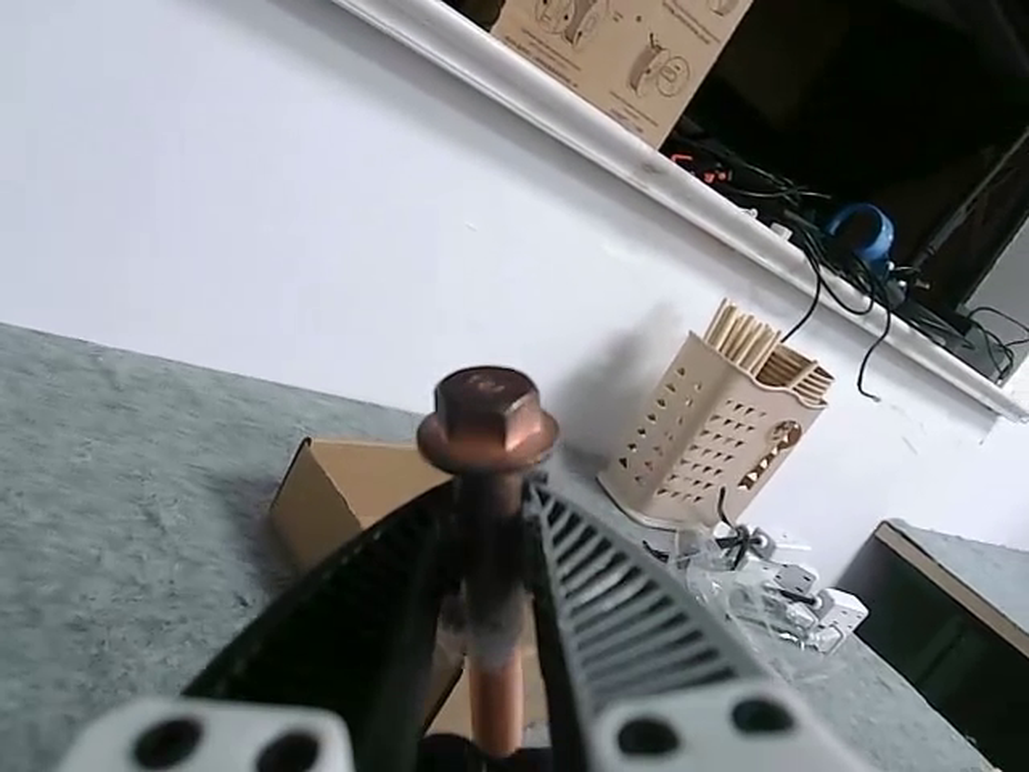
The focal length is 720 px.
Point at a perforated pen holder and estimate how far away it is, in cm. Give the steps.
Pixel: (713, 430)
Edge pixels: (653, 527), (753, 377)
Size in the image = √((753 − 653)² + (527 − 377)²) = 180 px
Real size ≈ 15.4 cm
Distance from the camera = focal length × real size ÷ size in the image = 720 × 15.4 ÷ 180 = 61.6 cm
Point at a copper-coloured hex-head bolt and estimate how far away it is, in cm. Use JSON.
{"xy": [487, 427], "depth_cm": 9.8}
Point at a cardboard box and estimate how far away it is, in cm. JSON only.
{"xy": [637, 57], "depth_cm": 55.1}
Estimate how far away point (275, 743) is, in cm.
7.1
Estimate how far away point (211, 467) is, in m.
0.385
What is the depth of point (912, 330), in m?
0.854
